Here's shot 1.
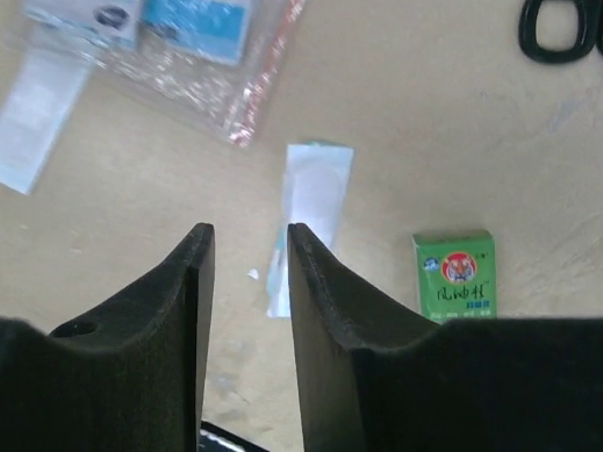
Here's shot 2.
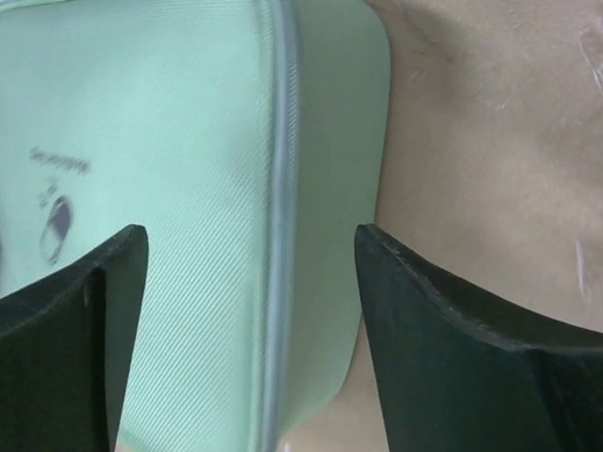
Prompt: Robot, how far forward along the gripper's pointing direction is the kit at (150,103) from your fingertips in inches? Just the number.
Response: 3.0

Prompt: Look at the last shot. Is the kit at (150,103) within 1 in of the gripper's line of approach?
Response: nope

